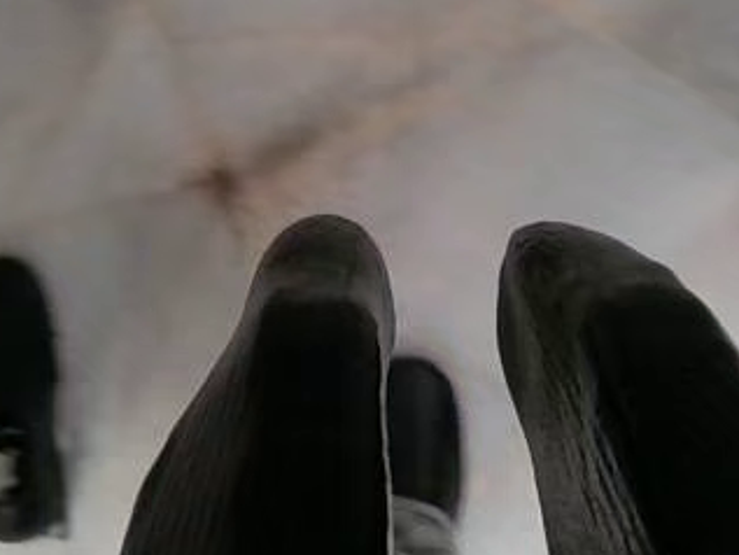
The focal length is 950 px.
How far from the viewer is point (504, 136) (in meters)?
0.632

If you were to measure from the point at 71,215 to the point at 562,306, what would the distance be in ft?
2.049

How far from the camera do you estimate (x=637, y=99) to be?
2.048ft

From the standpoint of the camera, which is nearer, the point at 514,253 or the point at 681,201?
the point at 514,253

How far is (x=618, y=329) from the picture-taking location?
2.89 inches

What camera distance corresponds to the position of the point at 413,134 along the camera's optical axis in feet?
2.087

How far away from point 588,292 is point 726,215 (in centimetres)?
58.9

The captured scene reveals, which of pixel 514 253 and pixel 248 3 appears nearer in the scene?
pixel 514 253

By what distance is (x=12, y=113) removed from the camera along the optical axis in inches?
26.27

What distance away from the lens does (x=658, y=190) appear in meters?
0.629

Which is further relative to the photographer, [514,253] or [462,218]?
[462,218]

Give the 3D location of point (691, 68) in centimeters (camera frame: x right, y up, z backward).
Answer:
(21.0, 13.8, -62.1)

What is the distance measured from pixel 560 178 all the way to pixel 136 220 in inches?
11.58

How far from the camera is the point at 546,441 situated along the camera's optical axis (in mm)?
78

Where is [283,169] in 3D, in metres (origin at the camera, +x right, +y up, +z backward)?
(-0.061, 0.076, -0.645)

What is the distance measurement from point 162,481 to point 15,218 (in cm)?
63.7

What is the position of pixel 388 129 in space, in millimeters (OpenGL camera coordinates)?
(12, 102, -637)

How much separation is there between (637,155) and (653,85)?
0.155 feet

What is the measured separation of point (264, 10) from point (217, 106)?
0.074 m

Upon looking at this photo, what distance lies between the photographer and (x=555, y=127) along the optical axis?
0.629 m

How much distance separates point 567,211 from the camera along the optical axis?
633 mm
